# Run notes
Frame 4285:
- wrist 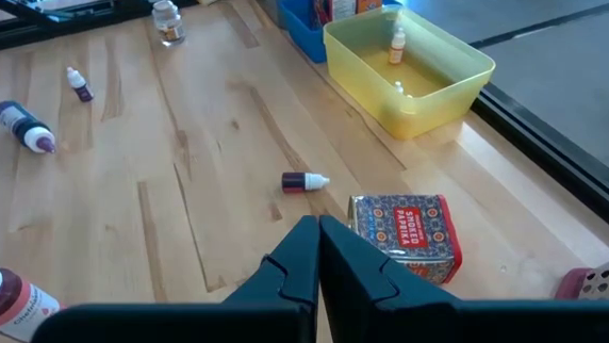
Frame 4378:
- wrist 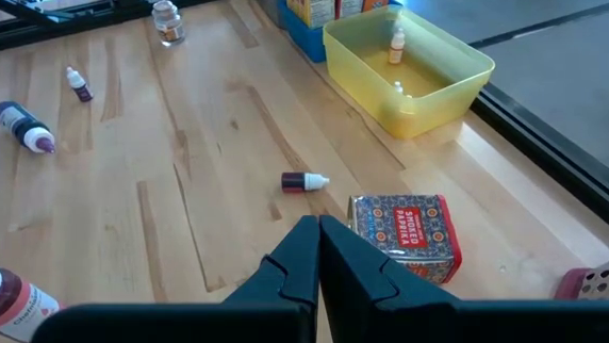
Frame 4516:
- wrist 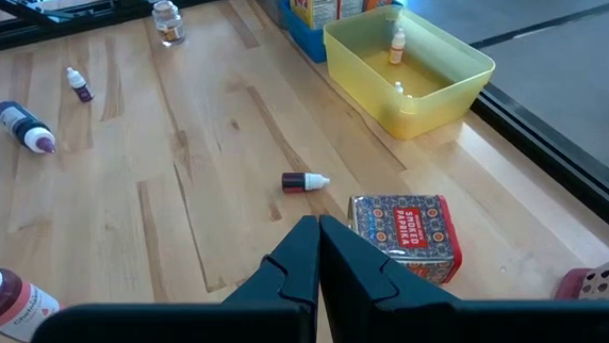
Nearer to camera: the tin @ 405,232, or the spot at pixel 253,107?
In the comparison between the tin @ 405,232 and the spot at pixel 253,107, the closer to the camera is the tin @ 405,232.

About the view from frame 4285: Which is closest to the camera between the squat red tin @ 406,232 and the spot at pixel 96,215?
Out of the squat red tin @ 406,232 and the spot at pixel 96,215, closest to the camera is the squat red tin @ 406,232.

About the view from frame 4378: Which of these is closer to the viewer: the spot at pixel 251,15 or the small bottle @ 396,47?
The spot at pixel 251,15 and the small bottle @ 396,47 differ in depth, and the closer of them is the small bottle @ 396,47.

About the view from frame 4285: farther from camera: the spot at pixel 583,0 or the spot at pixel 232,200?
Of the spot at pixel 583,0 and the spot at pixel 232,200, the one with the larger depth is the spot at pixel 583,0.

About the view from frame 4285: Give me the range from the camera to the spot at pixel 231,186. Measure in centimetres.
Measured from the camera, the spot at pixel 231,186 is 36.9 centimeters away.

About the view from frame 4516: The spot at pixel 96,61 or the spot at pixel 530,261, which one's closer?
Checking the spot at pixel 530,261 against the spot at pixel 96,61, the one with less depth is the spot at pixel 530,261.

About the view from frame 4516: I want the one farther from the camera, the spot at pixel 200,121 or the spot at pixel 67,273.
Between the spot at pixel 200,121 and the spot at pixel 67,273, the more distant from the lens is the spot at pixel 200,121.

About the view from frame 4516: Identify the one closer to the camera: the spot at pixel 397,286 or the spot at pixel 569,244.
Of the spot at pixel 397,286 and the spot at pixel 569,244, the camera is closer to the spot at pixel 397,286.

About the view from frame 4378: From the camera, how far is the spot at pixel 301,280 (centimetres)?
Seen from the camera, the spot at pixel 301,280 lies at a depth of 6.5 centimeters.

